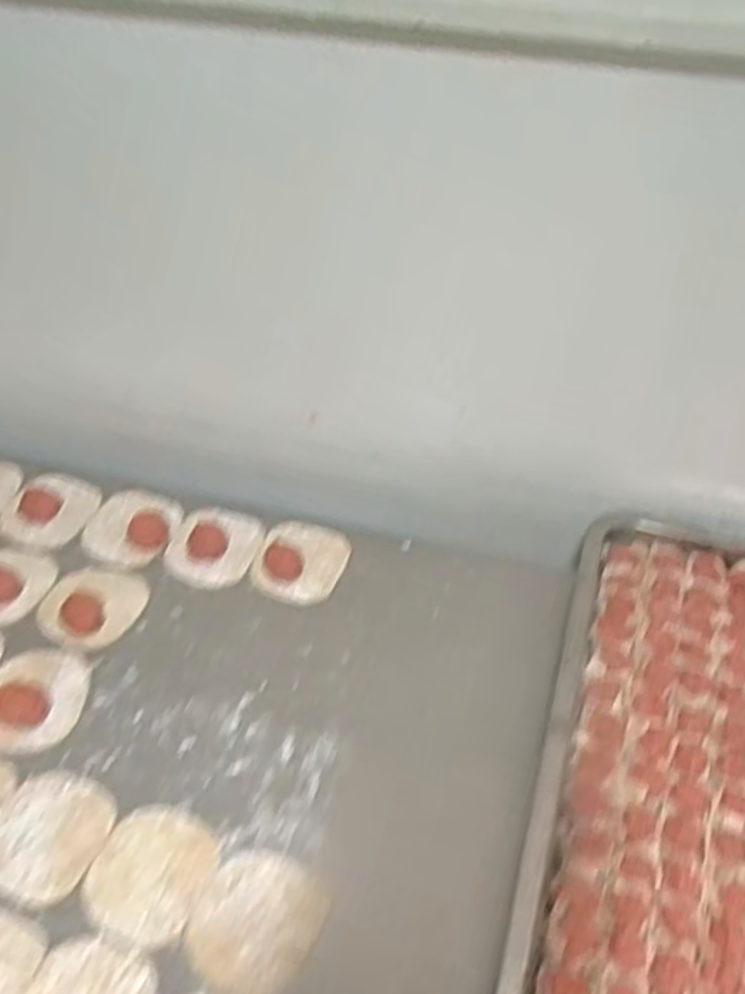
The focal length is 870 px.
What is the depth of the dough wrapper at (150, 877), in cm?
57.0
